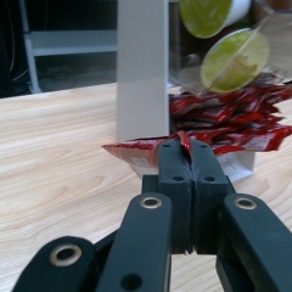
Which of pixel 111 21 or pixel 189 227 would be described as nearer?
pixel 189 227

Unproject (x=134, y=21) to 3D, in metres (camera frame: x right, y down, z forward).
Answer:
(-0.010, -0.114, 0.241)

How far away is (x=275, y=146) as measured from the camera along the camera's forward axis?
22.1 cm

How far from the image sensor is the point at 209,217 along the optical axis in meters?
0.079

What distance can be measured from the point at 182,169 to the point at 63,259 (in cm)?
4.6

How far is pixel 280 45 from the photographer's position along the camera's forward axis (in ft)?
0.615

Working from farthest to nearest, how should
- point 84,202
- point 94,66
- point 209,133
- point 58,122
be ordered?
1. point 94,66
2. point 58,122
3. point 84,202
4. point 209,133

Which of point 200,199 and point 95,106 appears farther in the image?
point 95,106

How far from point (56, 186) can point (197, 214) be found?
0.244m

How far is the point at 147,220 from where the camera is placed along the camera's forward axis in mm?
65

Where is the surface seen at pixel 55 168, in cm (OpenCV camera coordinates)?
(-10.7, 2.7, 31.6)

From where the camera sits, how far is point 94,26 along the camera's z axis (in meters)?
1.967

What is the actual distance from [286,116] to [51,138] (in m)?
0.413

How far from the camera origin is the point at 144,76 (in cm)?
25.0

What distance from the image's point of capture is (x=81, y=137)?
1.224ft

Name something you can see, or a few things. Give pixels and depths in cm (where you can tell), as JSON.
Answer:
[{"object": "white box", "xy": [141, 67], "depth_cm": 25.0}, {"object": "red packet", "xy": [141, 146]}]

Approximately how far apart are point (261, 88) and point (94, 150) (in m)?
0.216

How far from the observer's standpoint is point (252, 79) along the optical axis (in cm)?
21.3
